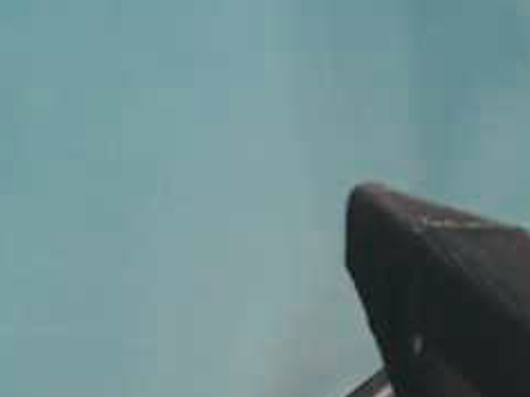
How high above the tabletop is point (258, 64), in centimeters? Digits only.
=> 0.0
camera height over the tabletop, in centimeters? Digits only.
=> 23.6
